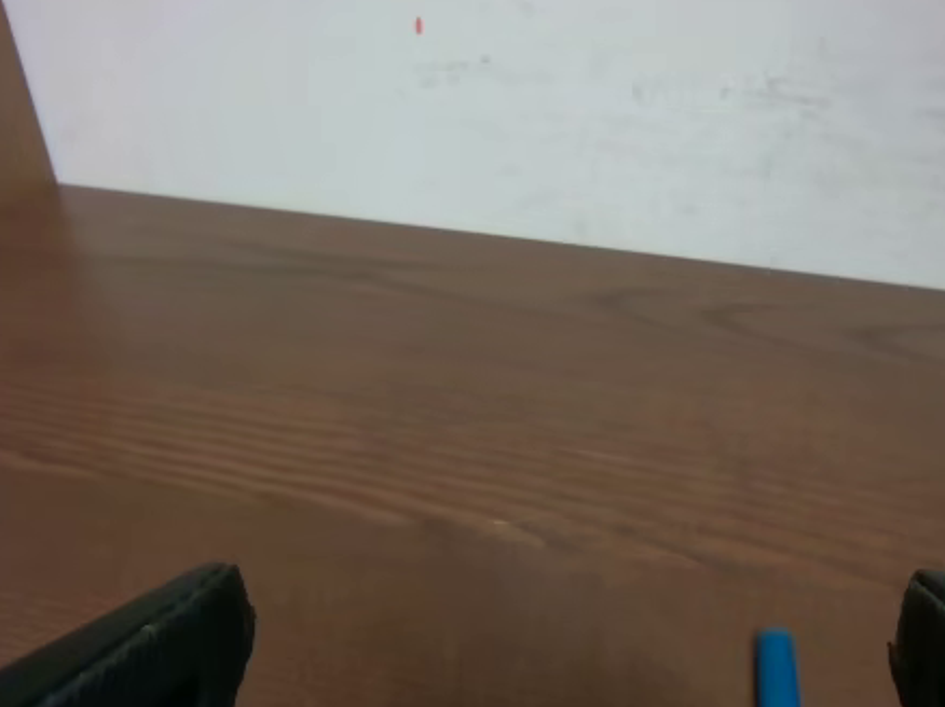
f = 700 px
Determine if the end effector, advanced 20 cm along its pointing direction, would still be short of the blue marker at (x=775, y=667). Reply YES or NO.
NO
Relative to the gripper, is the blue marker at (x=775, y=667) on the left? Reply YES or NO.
NO
